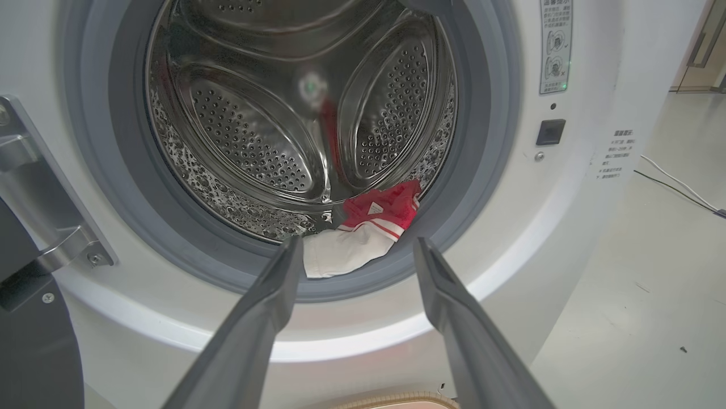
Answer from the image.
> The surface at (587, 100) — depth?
Roughly 204 millimeters.
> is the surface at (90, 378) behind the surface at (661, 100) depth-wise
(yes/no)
Yes.
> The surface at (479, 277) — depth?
Roughly 295 millimeters.
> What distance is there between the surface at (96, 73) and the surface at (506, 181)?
Roughly 311 millimeters.
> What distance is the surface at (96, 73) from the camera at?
Roughly 170 millimeters.
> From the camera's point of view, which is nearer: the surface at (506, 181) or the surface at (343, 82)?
The surface at (506, 181).
